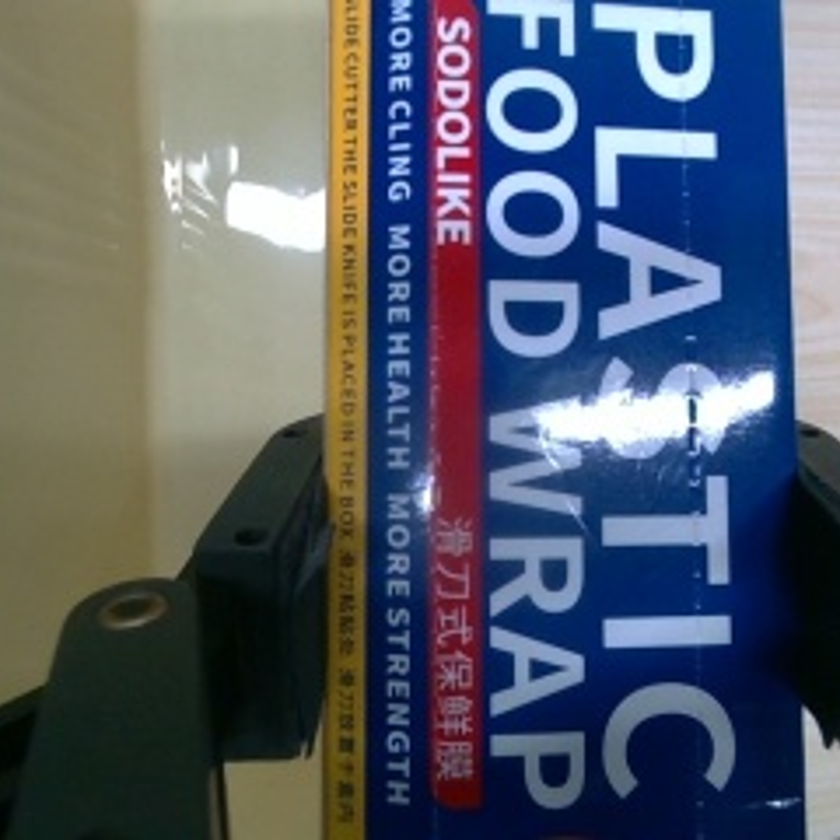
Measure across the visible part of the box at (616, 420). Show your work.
True size: about 5.3 cm
Endpoints: (330, 420), (792, 420)
Size in the image = 792 - 330 = 462 px
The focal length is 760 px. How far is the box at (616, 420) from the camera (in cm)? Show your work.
Distance from the camera = focal length * true size / size in the image = 760 * 5.3 / 462 = 8.7 cm
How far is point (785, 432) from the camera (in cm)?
8.8
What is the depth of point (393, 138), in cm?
8.8
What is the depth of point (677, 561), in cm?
8.5
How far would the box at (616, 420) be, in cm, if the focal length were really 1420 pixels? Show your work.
Distance from the camera = focal length * true size / size in the image = 1420 * 5.3 / 462 = 16.3 cm
